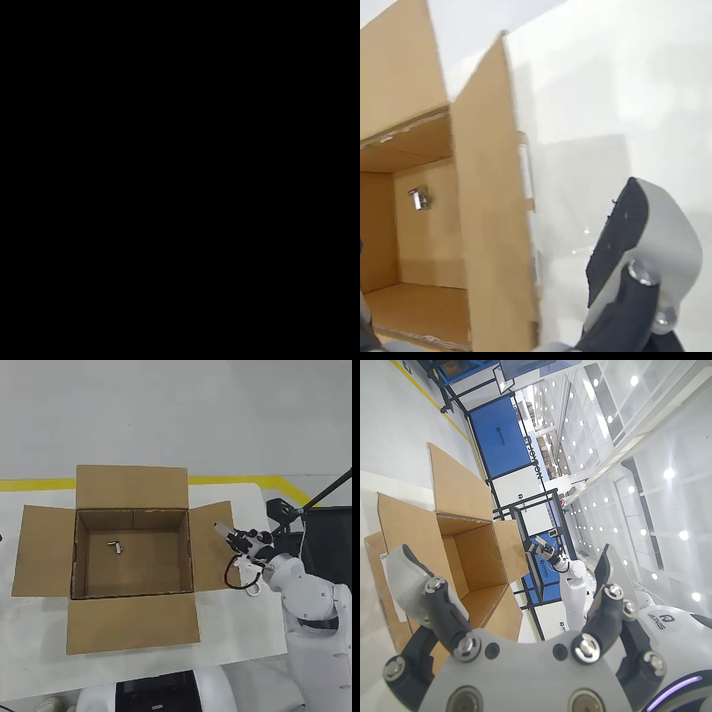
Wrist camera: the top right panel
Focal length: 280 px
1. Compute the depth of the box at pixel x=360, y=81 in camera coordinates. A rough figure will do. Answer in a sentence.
Along the camera's viewing axis, the box at pixel x=360, y=81 is 30 cm out.
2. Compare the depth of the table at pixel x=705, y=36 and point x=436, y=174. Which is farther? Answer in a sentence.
Given the table at pixel x=705, y=36 and point x=436, y=174, the farther one from the lens is point x=436, y=174.
